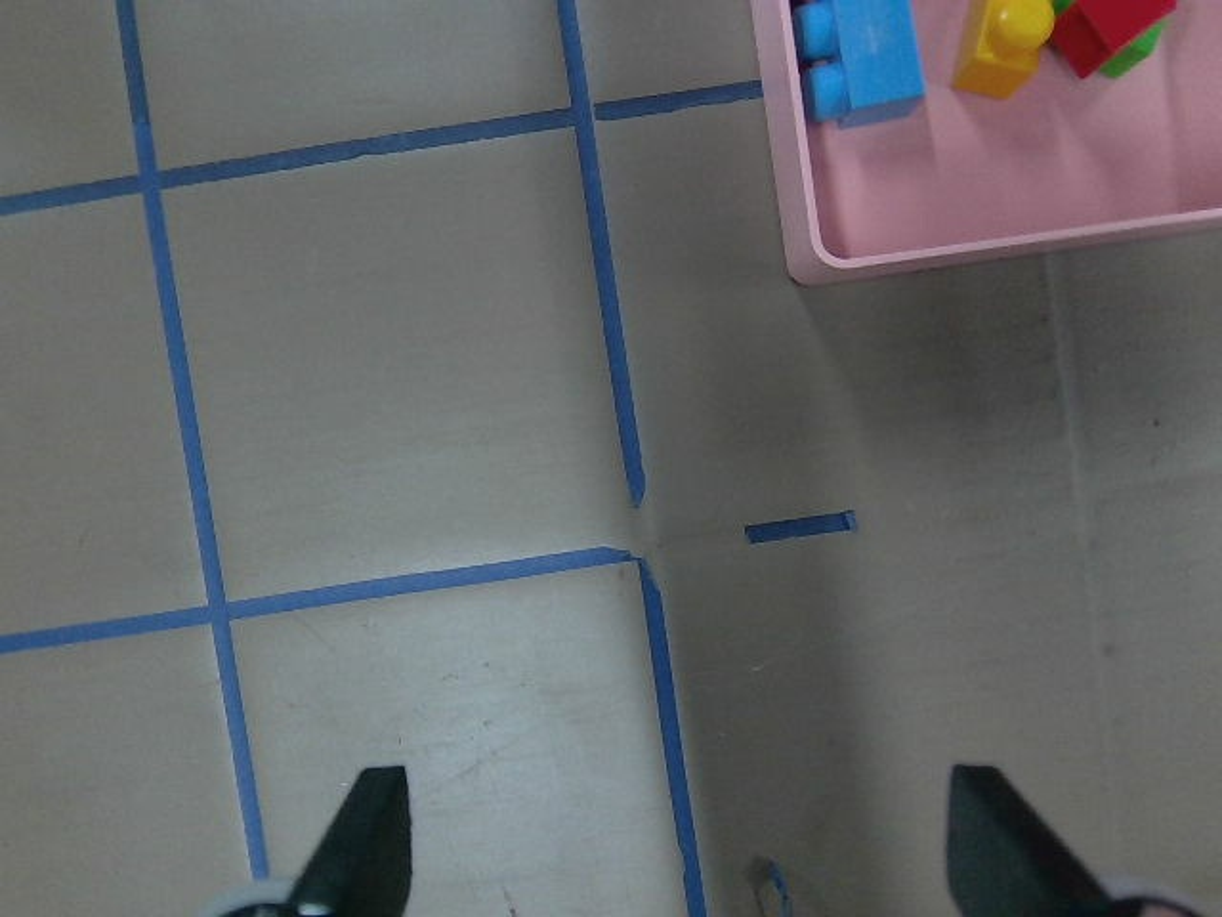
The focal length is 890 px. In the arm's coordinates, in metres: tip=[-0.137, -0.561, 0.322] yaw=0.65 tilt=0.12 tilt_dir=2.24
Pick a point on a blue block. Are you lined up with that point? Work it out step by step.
Blue block: pixel (860, 42)
Going straight down, the gripper lands at: (646, 572)
Gap right in the picture ≈ 0.111 m
Gap up in the picture ≈ 0.266 m
Picture right, in the arm's axes = (cos(yaw), sin(yaw)) = (cos(0.65), sin(0.65)) = (0.796, 0.605)
Picture up, in the arm's axes = (-sin(yaw), cos(yaw)) = (-0.605, 0.796)
Move = gap right × picture right + gap up × picture up = 0.111 × (0.796, 0.605) + 0.266 × (-0.605, 0.796) = (-0.073, 0.279) m
Goal = tip + move = (-0.137, -0.561) + (-0.073, 0.279) = (-0.210, -0.282) m
Length of the move = √((-0.073)² + 0.279²) = 0.288 m
Lined up (within 0.02 m)? 0.288 ≥ 0.02, so no
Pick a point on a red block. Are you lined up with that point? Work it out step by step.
Red block: pixel (1093, 33)
Going straight down, the gripper lands at: (646, 572)
Gap right in the picture ≈ 0.219 m
Gap up in the picture ≈ 0.262 m
Picture right, in the arm's axes = (cos(yaw), sin(yaw)) = (cos(0.65), sin(0.65)) = (0.796, 0.605)
Picture up, in the arm's axes = (-sin(yaw), cos(yaw)) = (-0.605, 0.796)
Move = gap right × picture right + gap up × picture up = 0.219 × (0.796, 0.605) + 0.262 × (-0.605, 0.796) = (0.016, 0.341) m
Goal = tip + move = (-0.137, -0.561) + (0.016, 0.341) = (-0.121, -0.220) m
Length of the move = √(0.016² + 0.341²) = 0.341 m
Lined up (within 0.02 m)? 0.341 ≥ 0.02, so no
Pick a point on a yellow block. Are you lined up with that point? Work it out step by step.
Yellow block: pixel (1007, 33)
Going straight down, the gripper lands at: (646, 572)
Gap right in the picture ≈ 0.175 m
Gap up in the picture ≈ 0.260 m
Picture right, in the arm's axes = (cos(yaw), sin(yaw)) = (cos(0.65), sin(0.65)) = (0.796, 0.605)
Picture up, in the arm's axes = (-sin(yaw), cos(yaw)) = (-0.605, 0.796)
Move = gap right × picture right + gap up × picture up = 0.175 × (0.796, 0.605) + 0.260 × (-0.605, 0.796) = (-0.018, 0.313) m
Goal = tip + move = (-0.137, -0.561) + (-0.018, 0.313) = (-0.155, -0.248) m
Length of the move = √((-0.018)² + 0.313²) = 0.314 m
Lined up (within 0.02 m)? 0.314 ≥ 0.02, so no
